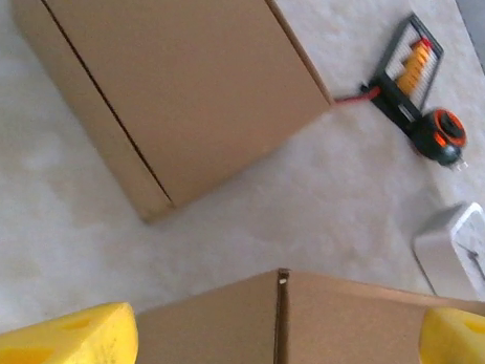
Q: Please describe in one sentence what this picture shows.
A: The picture shows cardboard boxes on a pale, mottled surface, with a black, orange and red item and a white object to the right, and yellow gripper fingers at the lower corners.
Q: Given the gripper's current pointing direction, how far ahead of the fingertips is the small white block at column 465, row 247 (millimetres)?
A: About 258 mm.
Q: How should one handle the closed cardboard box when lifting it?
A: Grip it gently on opposite sides and avoid crushing the cardboard.
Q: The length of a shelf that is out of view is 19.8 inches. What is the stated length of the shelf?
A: 19.8 inches.
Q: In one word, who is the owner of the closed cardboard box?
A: Unknown.
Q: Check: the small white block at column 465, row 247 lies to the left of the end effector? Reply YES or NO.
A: NO.
